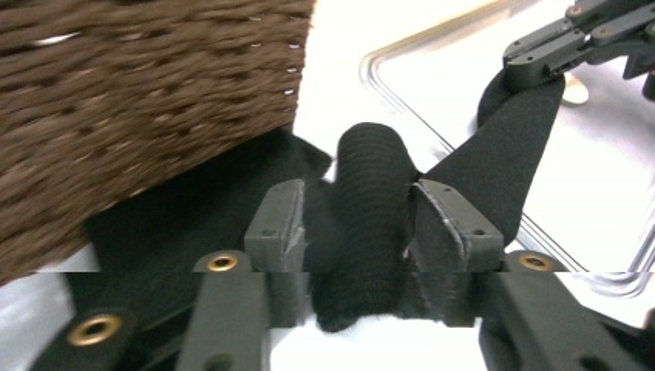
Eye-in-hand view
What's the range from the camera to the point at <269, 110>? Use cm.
14.4 cm

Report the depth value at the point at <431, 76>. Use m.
0.236 m

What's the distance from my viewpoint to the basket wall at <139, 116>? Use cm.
10.5 cm

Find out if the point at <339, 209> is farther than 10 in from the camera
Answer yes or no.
no

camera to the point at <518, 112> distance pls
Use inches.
7.2 in

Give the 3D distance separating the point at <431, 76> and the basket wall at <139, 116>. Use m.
0.195 m

